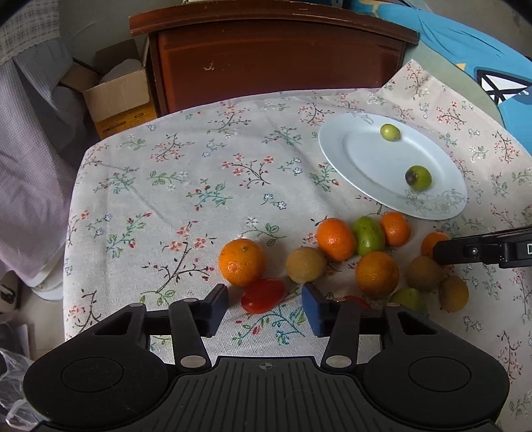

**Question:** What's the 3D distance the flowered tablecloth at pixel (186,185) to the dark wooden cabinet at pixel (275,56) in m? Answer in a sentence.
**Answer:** I'd say 0.235 m.

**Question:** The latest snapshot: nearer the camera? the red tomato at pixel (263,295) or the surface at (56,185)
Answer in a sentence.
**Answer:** It looks like the red tomato at pixel (263,295) is nearer.

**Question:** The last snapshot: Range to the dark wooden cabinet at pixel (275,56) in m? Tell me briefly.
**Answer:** Looks like 0.294 m.

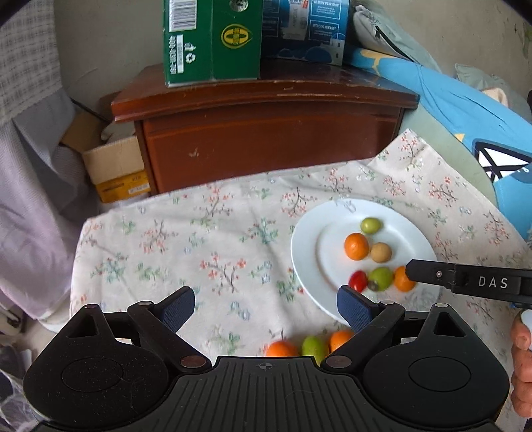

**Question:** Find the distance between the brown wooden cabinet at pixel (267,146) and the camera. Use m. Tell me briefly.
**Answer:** About 0.352 m.

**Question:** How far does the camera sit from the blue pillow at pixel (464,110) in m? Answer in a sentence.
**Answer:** The camera is 0.264 m from the blue pillow at pixel (464,110).

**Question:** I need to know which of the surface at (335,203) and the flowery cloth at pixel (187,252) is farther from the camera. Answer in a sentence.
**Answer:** The surface at (335,203) is the more distant one.

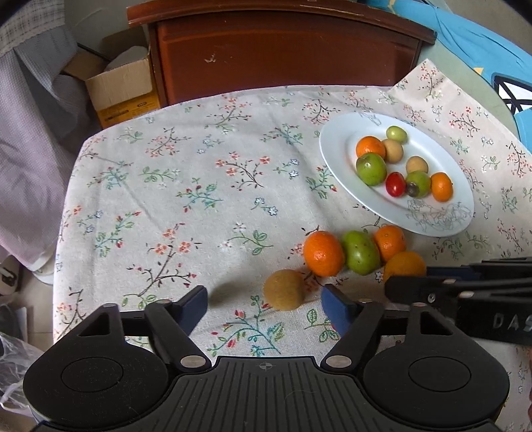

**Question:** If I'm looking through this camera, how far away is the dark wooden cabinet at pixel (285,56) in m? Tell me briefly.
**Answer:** 0.284 m from the camera.

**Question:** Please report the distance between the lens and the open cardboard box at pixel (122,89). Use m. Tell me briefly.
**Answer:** Approximately 0.331 m.

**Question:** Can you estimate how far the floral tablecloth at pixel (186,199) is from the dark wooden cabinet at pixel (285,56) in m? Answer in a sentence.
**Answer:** It's about 0.246 m.

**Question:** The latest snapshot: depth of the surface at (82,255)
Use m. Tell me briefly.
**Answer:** 0.172 m or so.

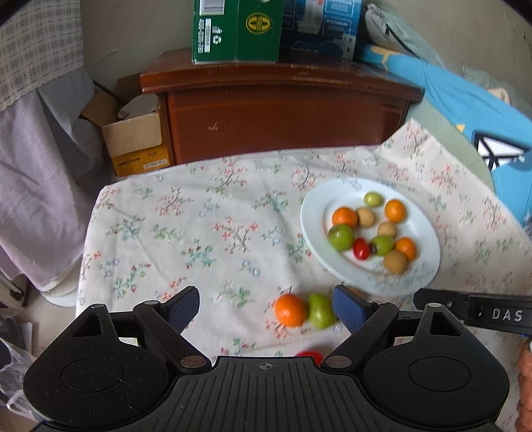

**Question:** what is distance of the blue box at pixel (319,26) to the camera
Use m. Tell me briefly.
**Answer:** About 0.417 m.

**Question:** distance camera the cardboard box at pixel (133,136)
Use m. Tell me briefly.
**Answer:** Close to 0.412 m.

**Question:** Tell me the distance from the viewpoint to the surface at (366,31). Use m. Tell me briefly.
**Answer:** 0.429 m or so.

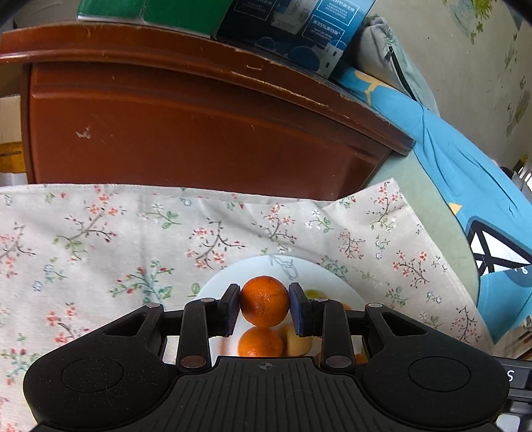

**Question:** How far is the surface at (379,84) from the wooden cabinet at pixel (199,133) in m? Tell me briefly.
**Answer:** approx 0.347 m

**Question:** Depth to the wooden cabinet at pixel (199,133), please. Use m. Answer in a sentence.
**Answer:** It's roughly 0.209 m from the lens.

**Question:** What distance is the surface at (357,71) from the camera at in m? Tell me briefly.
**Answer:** Somewhere near 0.407 m.

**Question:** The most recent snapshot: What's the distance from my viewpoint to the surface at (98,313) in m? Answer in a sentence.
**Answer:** I'd say 0.143 m.

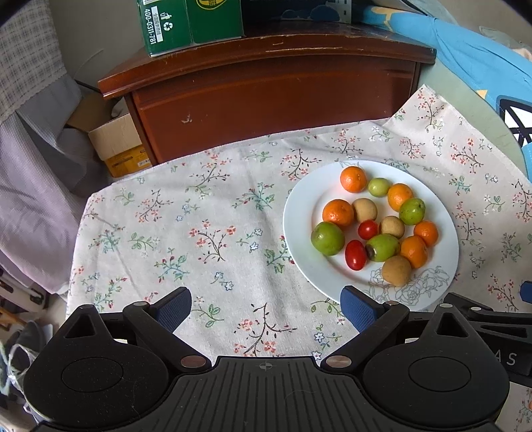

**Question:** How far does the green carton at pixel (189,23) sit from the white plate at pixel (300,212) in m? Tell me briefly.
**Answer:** Close to 0.249 m.

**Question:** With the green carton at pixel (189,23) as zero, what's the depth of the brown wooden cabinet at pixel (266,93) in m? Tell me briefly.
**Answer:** Just about 0.105 m.

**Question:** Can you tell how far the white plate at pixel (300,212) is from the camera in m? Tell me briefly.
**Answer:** About 0.262 m.

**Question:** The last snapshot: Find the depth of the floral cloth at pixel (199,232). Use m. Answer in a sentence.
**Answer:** I'd say 0.273 m.

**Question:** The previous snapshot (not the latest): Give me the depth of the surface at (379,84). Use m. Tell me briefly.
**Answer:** Depth: 0.356 m.

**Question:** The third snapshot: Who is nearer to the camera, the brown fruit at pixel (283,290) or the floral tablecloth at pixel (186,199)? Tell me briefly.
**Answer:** Closer: the brown fruit

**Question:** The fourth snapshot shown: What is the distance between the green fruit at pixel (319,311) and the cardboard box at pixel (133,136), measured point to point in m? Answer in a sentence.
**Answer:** It comes to 0.450 m.

